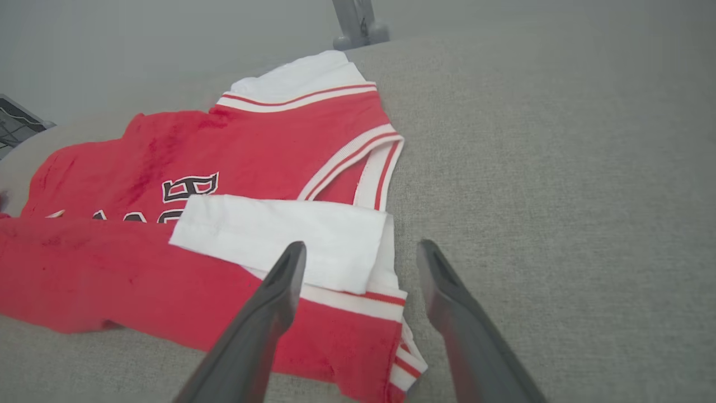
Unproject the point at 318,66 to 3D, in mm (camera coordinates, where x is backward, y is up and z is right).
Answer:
(-308, 150, -43)

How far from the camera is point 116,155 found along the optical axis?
0.954 feet

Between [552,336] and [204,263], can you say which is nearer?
[552,336]

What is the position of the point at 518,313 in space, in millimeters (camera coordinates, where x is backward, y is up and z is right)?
(-140, -57, 82)

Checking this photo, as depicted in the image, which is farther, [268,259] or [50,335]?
[50,335]

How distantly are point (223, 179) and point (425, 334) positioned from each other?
19.1cm

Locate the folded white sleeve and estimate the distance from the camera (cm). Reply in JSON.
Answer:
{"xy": [279, 235], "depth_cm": 16.5}

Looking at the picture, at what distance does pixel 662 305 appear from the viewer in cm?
12.6

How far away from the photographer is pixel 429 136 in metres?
0.209

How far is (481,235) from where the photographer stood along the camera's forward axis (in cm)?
16.3

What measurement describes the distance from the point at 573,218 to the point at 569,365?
0.077 m

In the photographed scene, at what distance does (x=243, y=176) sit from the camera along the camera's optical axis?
0.224m

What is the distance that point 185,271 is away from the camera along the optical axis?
0.191m

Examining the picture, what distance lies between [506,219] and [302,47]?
58.8cm

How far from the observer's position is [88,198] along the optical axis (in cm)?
27.1

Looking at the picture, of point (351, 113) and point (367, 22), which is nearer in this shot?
point (351, 113)

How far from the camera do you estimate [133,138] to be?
0.268 meters

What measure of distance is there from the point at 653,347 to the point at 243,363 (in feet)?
0.573
